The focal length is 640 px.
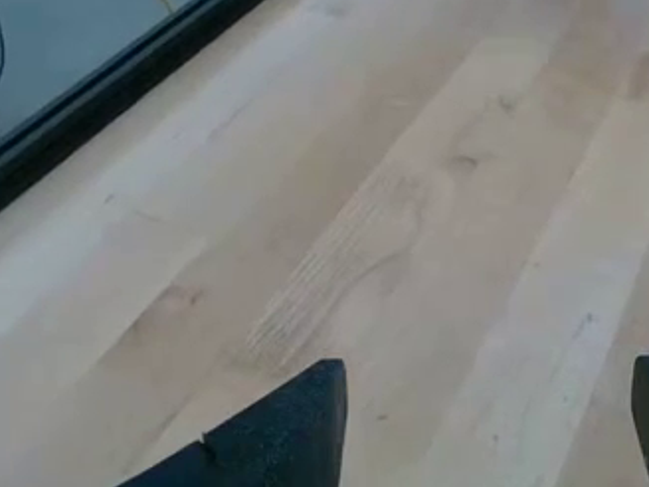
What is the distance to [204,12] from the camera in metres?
0.426

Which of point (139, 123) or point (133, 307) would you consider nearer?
point (133, 307)

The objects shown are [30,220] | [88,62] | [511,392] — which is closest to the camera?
[511,392]

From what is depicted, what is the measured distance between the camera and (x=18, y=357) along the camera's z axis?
0.935ft

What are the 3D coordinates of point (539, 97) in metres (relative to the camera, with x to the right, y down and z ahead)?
(0.120, -0.081, 0.347)

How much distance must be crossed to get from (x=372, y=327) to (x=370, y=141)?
11.8cm

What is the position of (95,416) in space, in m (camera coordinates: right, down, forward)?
(-0.086, 0.067, 0.259)

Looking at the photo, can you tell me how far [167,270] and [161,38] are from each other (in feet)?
0.577

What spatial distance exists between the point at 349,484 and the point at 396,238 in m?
0.115

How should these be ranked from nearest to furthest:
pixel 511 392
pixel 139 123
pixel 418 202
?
pixel 511 392, pixel 418 202, pixel 139 123

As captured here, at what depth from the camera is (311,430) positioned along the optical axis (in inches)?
3.30

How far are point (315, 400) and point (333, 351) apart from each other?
17.3cm

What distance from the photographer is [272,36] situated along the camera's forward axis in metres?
0.428

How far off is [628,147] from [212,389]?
230mm

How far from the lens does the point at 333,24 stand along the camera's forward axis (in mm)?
427

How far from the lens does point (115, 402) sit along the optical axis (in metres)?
0.262

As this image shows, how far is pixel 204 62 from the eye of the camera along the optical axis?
1.369 feet

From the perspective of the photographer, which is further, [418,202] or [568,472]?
[418,202]

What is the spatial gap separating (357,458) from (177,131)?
0.221 m

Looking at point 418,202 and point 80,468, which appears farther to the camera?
point 418,202

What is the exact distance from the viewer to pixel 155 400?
259 millimetres

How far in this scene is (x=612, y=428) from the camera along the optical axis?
0.216 m

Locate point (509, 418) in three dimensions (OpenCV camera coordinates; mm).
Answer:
(68, 64, 226)
